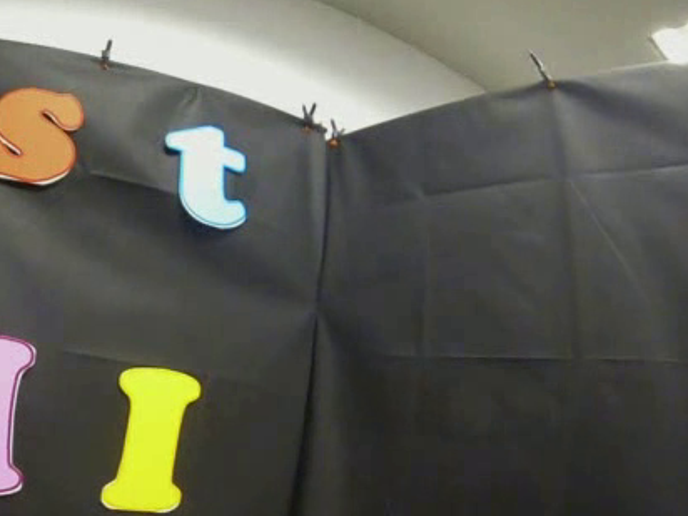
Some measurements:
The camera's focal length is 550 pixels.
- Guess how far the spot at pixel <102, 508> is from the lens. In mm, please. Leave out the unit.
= 828
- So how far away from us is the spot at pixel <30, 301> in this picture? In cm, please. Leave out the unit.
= 88.4
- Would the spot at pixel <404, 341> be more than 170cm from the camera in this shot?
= No
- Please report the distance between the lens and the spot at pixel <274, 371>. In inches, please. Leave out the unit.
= 46.8
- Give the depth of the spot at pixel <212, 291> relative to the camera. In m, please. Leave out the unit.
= 1.155
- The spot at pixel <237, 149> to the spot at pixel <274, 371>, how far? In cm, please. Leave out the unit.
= 64.9
